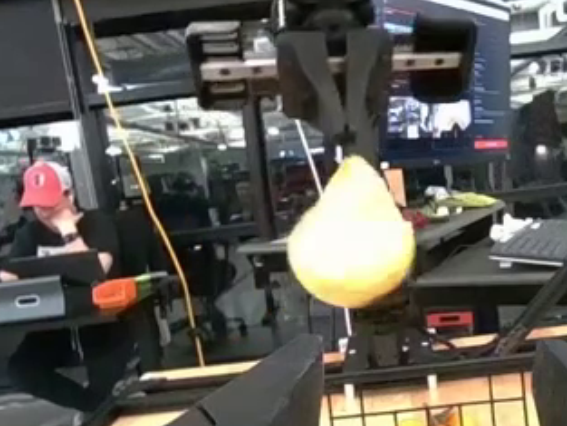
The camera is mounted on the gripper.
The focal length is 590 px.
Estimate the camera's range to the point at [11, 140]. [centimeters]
The point at [11, 140] sits about 340.7cm away.
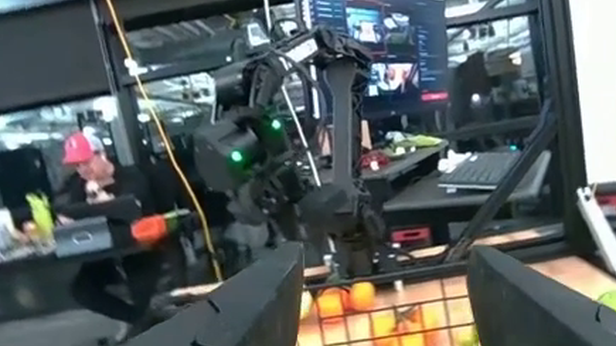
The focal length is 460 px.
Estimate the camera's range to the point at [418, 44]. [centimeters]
The point at [418, 44] sits about 136.6cm away.
